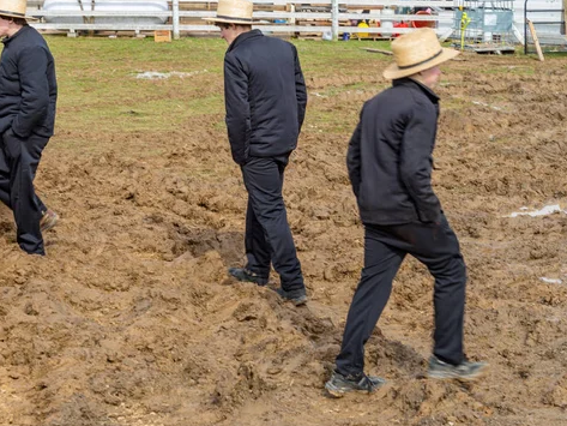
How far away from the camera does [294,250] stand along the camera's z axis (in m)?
8.53

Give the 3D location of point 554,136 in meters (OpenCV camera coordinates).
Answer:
(3.55, -1.01, 15.35)

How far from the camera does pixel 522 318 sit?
26.7ft

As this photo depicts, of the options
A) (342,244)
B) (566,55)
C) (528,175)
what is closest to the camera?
(342,244)

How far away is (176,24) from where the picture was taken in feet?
90.6

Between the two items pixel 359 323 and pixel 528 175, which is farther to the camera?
pixel 528 175

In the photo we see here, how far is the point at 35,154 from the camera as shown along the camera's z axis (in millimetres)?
9168

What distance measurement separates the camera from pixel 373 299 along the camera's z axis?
21.8 ft

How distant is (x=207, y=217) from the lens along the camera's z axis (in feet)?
37.1

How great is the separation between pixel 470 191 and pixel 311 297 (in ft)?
13.7

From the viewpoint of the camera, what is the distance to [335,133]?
52.4 ft

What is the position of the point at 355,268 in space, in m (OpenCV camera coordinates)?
(0.59, 0.45, 9.55)

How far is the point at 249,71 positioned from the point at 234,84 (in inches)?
5.7

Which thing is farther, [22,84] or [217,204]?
[217,204]

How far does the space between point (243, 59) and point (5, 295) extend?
2.39 meters

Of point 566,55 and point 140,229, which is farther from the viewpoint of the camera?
point 566,55

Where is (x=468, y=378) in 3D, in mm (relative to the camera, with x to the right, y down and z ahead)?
(1062, 951, 6738)

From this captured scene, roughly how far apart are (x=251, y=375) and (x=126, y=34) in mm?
22814

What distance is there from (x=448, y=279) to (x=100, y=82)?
595 inches

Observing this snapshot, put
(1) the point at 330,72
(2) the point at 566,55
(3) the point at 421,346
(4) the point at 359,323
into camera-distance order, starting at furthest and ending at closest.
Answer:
(2) the point at 566,55 → (1) the point at 330,72 → (3) the point at 421,346 → (4) the point at 359,323

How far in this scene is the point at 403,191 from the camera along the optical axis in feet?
21.2

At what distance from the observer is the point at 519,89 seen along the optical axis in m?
19.4

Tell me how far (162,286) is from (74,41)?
18.6 metres
